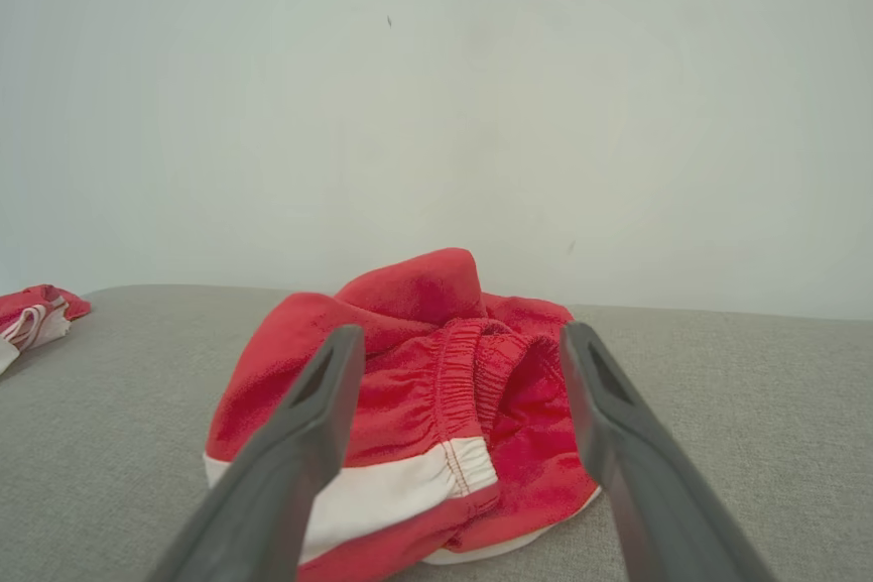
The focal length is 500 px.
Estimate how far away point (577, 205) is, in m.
0.537
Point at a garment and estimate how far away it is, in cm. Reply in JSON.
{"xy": [463, 477], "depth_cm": 19.4}
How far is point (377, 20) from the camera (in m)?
0.519
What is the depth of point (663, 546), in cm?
6.6
